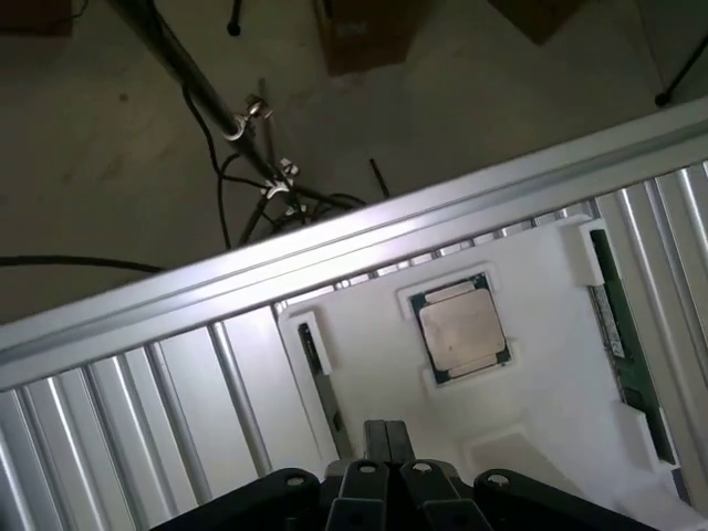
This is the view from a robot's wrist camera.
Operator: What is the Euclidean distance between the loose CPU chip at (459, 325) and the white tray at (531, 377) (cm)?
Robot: 5.9
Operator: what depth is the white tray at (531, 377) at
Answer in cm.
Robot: 25.7
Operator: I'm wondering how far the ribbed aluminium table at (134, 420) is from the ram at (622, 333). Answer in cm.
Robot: 28.6
